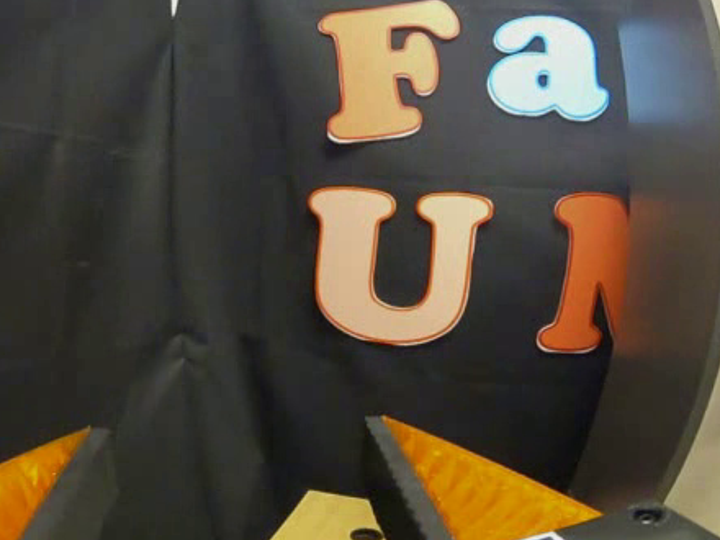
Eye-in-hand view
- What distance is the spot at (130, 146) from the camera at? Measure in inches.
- The spot at (130, 146) sits about 32.2 in away.
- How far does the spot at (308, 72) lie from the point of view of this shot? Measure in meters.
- I'd say 0.957 m.
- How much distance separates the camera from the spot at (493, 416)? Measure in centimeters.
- 92.9 cm from the camera.
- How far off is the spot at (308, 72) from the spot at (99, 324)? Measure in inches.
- Roughly 26.2 in.
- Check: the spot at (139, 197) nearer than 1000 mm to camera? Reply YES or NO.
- YES
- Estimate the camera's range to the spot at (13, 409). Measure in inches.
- About 22.5 in.
